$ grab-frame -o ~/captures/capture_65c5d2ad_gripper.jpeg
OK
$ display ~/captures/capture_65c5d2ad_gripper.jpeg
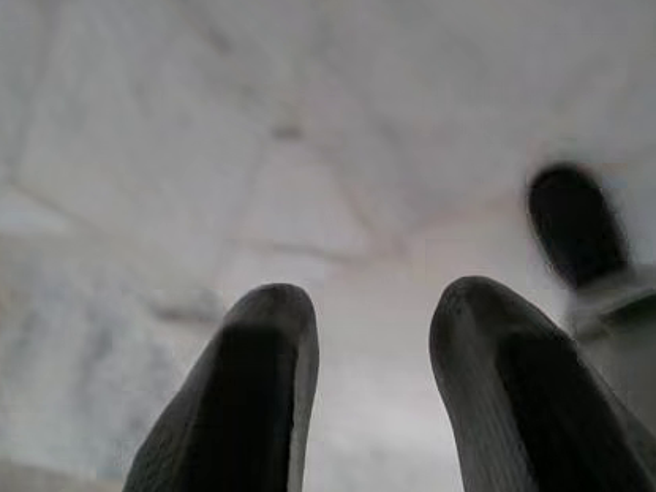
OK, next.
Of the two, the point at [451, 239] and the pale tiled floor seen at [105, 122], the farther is the pale tiled floor seen at [105, 122].
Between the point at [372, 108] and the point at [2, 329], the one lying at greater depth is the point at [2, 329].
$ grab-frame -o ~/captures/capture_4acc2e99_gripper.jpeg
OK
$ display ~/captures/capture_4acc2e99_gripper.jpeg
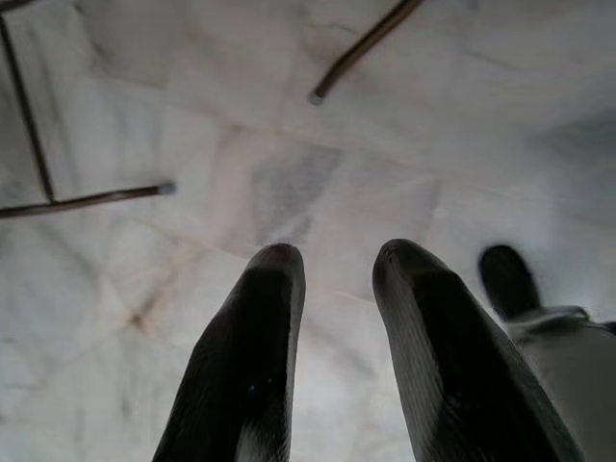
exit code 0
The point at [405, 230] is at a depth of 67.6 centimetres.
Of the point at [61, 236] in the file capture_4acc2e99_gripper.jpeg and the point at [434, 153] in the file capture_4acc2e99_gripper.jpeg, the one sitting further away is the point at [61, 236] in the file capture_4acc2e99_gripper.jpeg.
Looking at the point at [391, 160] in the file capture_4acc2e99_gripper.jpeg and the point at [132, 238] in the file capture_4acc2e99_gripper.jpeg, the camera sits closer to the point at [391, 160] in the file capture_4acc2e99_gripper.jpeg.
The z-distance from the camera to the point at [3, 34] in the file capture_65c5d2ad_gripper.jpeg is 85.8 centimetres.
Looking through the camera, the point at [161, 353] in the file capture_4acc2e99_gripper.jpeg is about 88.4 centimetres away.
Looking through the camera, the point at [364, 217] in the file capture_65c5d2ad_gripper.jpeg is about 69.2 centimetres away.
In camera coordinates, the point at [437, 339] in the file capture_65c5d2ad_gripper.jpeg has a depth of 10.4 centimetres.
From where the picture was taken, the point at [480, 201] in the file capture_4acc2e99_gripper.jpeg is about 63.3 centimetres away.
